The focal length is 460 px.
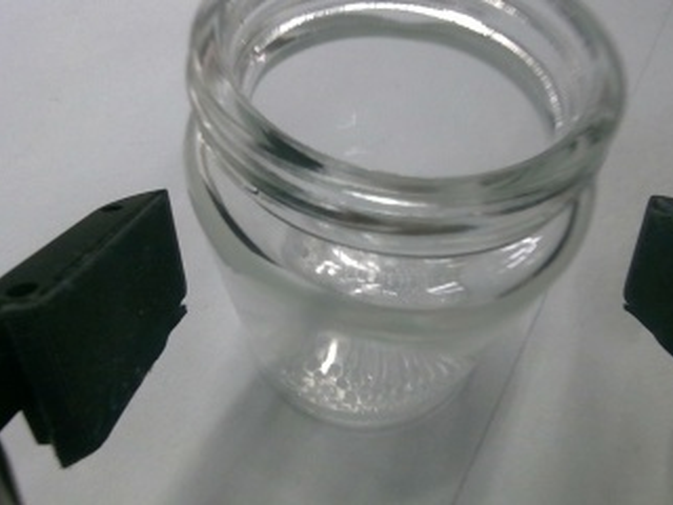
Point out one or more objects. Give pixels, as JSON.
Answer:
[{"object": "glass jar", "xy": [394, 211]}]

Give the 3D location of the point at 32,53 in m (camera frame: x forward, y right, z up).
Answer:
(0.217, -0.136, 0.090)

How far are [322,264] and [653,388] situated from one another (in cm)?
11.6

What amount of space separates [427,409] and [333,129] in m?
0.12

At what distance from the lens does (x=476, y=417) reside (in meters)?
0.13

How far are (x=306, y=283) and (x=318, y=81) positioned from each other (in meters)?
0.11

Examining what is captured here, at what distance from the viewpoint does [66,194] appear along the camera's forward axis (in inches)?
6.92

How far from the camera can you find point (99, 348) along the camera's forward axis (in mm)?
69

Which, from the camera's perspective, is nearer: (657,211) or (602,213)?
(657,211)

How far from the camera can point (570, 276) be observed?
160 millimetres

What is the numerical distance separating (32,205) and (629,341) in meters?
0.22

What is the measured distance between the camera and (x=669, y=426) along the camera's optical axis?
0.13 meters

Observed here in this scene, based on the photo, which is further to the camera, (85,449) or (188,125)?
(188,125)

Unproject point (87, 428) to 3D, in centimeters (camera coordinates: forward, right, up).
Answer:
(6.7, -3.5, -2.5)

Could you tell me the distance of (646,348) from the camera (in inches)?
5.73

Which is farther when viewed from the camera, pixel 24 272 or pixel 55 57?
pixel 55 57

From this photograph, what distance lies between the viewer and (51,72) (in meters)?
0.21

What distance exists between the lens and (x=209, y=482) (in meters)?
0.12
